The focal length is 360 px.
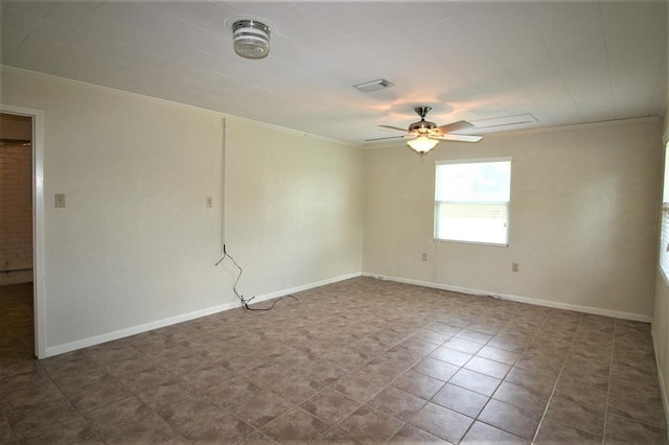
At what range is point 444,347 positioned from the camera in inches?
137

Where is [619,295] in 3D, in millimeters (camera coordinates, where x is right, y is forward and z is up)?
(3501, 4449, -893)

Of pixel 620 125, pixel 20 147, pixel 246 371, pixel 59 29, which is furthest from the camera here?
pixel 20 147

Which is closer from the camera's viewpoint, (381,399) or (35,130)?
(381,399)

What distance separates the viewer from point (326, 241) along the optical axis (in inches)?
239

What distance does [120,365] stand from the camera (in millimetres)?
3008

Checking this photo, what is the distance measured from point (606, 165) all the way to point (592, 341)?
221 centimetres

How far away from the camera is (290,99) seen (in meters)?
3.65

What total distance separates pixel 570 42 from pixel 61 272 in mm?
4325

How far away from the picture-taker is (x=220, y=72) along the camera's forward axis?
2.95 meters

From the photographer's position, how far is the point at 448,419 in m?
2.32

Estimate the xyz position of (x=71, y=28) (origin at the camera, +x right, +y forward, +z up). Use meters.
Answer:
(-1.62, 2.22, 1.19)

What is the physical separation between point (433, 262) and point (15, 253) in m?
6.85

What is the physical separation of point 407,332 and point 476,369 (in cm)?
93

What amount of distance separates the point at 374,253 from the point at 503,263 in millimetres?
2223

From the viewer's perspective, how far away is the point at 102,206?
3449 mm

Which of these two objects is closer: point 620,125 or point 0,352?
point 0,352

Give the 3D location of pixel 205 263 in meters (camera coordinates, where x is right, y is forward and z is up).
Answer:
(-1.54, 4.31, -0.49)

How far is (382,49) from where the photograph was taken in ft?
8.00

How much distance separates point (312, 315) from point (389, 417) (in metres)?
2.16

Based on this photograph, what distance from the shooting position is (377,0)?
1851 mm

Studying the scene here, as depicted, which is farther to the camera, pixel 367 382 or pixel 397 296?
pixel 397 296

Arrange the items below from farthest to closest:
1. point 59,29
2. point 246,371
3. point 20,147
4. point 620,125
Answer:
point 20,147 → point 620,125 → point 246,371 → point 59,29
